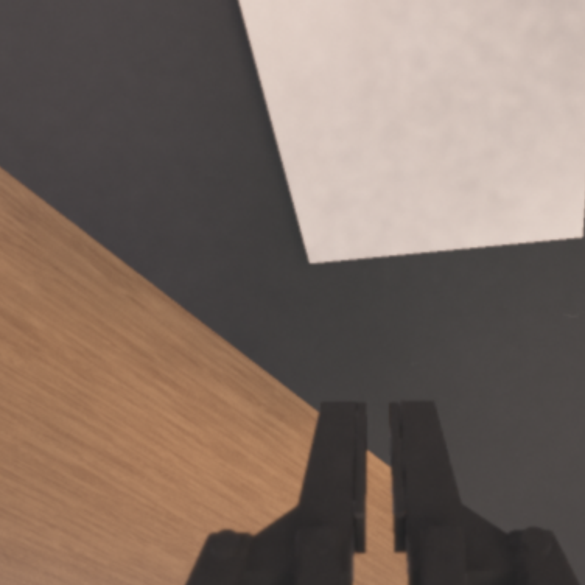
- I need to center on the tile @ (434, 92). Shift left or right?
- Right.
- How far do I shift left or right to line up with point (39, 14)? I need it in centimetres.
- Left 9.1 centimetres.
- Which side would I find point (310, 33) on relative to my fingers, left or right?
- Left.
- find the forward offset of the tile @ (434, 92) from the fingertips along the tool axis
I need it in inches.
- 2.5 inches.
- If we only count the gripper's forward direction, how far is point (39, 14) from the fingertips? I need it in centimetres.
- 6.6 centimetres.
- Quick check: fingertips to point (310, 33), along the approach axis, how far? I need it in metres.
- 0.060 metres.
